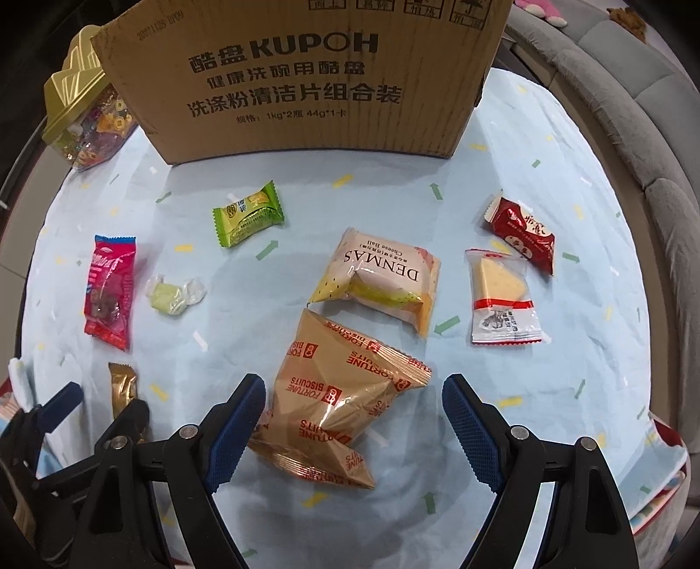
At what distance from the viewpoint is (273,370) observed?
0.133 metres

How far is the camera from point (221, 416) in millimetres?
79

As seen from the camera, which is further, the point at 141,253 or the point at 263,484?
the point at 141,253

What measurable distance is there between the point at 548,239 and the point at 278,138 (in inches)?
7.52

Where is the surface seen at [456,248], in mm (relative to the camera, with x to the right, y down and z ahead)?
(61, -32, 152)

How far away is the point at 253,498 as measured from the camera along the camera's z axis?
11.2 centimetres

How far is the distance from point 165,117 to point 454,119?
0.192 metres

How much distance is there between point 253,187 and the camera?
0.162m

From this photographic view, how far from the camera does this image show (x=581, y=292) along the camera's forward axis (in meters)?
0.144

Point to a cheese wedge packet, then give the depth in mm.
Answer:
(501, 298), 135 mm

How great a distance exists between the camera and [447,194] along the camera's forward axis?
0.162m

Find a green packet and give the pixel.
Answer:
(247, 215)

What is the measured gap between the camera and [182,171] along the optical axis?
16.9 centimetres

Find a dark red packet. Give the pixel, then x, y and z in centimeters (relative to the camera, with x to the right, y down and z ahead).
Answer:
(523, 232), at (10.4, -4.2, 13.9)

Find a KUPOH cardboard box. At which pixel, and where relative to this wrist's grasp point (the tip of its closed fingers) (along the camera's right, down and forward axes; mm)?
(302, 75), offset (-29, -159, -23)

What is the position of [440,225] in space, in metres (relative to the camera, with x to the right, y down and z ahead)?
(0.053, -0.047, 0.156)

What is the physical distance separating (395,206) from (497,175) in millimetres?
92

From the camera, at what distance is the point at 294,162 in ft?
0.551

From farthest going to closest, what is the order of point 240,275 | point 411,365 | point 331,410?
point 240,275 > point 411,365 > point 331,410

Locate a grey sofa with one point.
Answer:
(634, 101)

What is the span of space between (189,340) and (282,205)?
0.100 metres

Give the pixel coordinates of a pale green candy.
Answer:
[173, 293]

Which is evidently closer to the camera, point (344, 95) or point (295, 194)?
point (344, 95)
